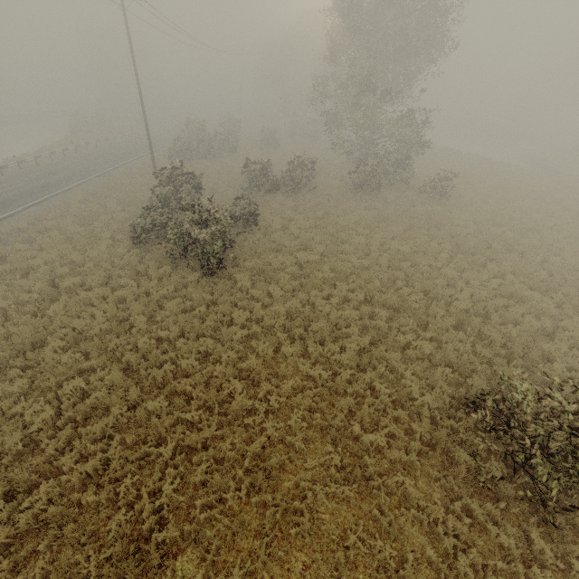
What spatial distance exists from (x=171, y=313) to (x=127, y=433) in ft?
15.1

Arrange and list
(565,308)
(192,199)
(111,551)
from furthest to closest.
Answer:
(192,199), (565,308), (111,551)

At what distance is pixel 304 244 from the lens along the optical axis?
1576 centimetres

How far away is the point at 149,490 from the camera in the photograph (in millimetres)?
6555

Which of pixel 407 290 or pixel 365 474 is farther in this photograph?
pixel 407 290

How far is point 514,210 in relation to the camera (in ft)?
72.4

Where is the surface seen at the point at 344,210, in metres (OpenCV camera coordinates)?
(3.89, -5.62, 20.56)

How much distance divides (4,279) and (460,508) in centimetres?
1872

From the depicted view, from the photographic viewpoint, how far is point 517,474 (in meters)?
6.97

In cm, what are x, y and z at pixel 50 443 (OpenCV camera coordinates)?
(-581, 374, 702)

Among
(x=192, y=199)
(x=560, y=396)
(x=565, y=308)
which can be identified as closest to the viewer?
(x=560, y=396)

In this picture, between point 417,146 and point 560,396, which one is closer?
point 560,396

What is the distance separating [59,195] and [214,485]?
80.8 ft

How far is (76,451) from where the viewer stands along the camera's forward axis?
23.0 ft

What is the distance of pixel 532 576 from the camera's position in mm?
5379

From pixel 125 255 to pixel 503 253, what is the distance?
20.1 m

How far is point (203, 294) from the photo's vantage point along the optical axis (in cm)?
1214

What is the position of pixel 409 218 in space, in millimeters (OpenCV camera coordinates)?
(8229, -4876, 19875)

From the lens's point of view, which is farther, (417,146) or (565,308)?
(417,146)
